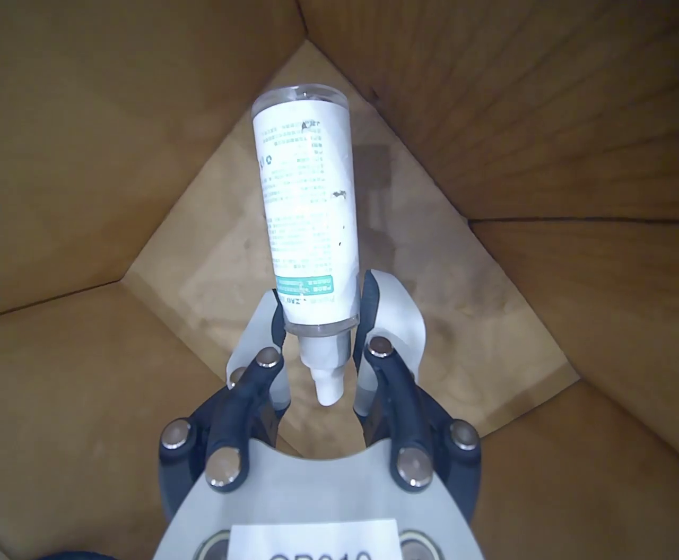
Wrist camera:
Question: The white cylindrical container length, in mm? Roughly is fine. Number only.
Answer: 136

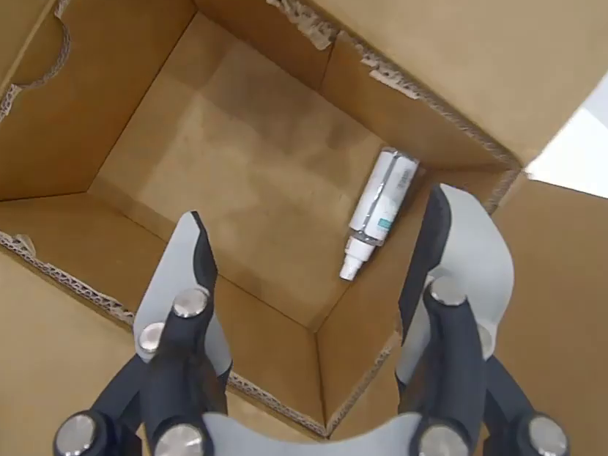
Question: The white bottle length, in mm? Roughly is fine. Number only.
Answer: 140

